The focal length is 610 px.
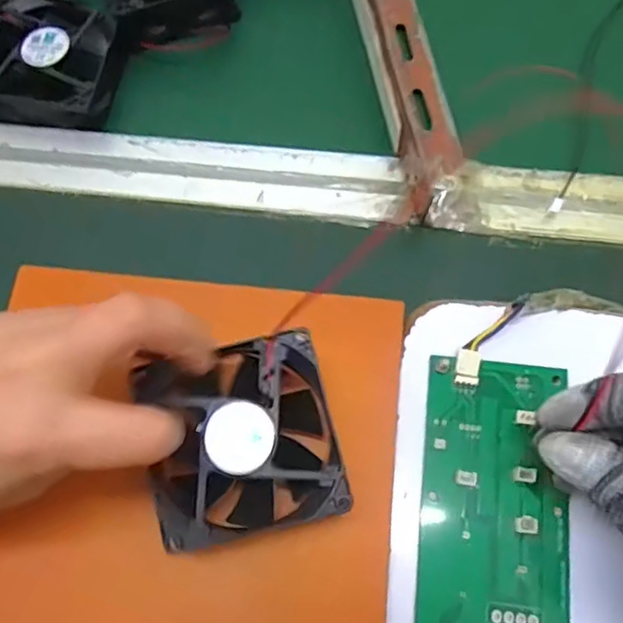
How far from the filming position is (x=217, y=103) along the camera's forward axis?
18.06 inches

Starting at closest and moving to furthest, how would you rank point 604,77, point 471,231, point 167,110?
point 471,231 < point 167,110 < point 604,77

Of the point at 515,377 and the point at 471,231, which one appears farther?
the point at 471,231

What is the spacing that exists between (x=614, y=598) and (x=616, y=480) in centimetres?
7.4

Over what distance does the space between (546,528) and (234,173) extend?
0.821ft

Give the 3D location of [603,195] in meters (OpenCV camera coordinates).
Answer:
(0.165, -0.065, 0.362)

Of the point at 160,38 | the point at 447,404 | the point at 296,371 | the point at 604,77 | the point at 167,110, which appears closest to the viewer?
the point at 296,371

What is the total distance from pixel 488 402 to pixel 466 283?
0.276 feet

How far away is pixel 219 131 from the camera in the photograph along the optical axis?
0.474 meters

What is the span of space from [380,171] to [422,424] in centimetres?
15.4

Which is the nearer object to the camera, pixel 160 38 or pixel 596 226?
pixel 596 226

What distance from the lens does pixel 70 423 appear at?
19.5cm

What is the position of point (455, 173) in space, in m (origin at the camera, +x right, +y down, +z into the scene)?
(0.080, -0.077, 0.355)

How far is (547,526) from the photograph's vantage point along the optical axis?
0.903 feet

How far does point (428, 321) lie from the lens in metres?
0.313

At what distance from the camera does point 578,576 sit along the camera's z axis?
0.277 m

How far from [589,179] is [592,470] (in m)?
0.191

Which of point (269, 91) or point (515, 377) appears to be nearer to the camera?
point (515, 377)

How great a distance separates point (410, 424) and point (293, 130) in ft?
0.960

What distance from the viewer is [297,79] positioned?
47.6cm

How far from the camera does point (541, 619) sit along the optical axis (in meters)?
0.261

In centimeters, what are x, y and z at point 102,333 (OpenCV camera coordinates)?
(-6.9, 0.7, 19.7)

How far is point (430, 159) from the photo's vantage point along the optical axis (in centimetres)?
36.0
